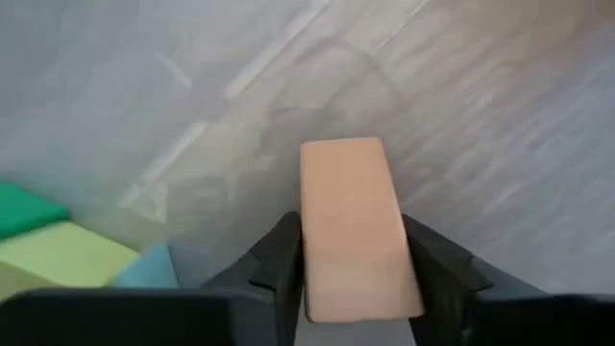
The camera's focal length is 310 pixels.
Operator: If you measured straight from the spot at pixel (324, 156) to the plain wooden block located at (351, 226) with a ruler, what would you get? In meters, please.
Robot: They're about 0.026 m apart.
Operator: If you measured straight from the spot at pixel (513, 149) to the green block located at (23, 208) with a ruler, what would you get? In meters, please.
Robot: They're about 0.171 m apart.
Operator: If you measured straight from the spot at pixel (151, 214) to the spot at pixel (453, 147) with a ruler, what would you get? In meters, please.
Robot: They're about 0.112 m apart.
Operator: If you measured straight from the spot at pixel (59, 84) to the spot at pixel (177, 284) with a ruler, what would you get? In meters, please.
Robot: They're about 0.081 m apart.
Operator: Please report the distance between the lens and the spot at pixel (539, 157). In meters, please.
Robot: Estimated at 0.116 m.
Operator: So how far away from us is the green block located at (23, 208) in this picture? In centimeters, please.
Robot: Close to 10.0 cm.
